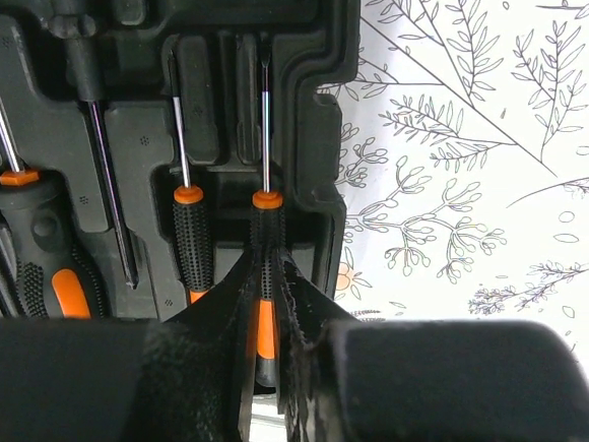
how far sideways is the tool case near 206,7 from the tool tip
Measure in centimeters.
2.0 cm to the left
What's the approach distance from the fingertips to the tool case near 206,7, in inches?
2.1 in
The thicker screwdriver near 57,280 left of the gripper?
yes
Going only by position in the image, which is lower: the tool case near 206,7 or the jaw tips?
the jaw tips
